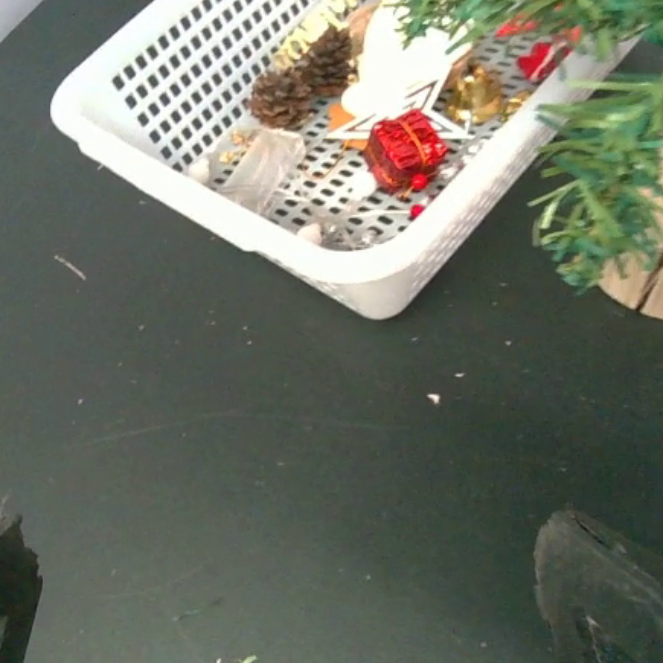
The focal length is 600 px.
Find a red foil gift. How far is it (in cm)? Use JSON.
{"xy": [406, 151], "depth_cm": 33.6}
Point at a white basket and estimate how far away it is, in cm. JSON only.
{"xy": [151, 102], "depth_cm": 39.5}
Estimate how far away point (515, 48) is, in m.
0.413
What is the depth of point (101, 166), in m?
0.483
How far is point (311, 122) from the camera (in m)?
0.419
